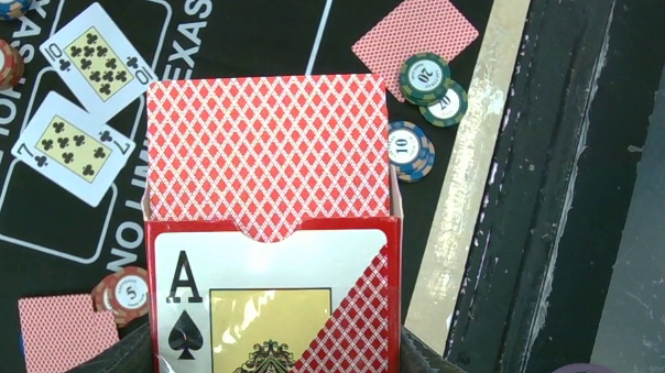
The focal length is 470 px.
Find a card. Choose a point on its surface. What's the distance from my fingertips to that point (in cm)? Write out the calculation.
Where the fingertips would meet: pixel (278, 331), depth ≈ 14.8 cm
Card: pixel (96, 62), depth ≈ 39.2 cm
Ahead = object depth - fingertip depth = 39.2 - 14.8 = 24.4 cm
Right of the fingertips ≈ -16.5 cm
Down from the fingertips ≈ -18.4 cm
Total distance = sqrt(ahead^2 + right^2 + down^2) = sqrt(24.4^2 + (-16.5)^2 + (-18.4)^2) = 34.7 cm
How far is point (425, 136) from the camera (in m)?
0.372
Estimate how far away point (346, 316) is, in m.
0.117
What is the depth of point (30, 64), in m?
0.393
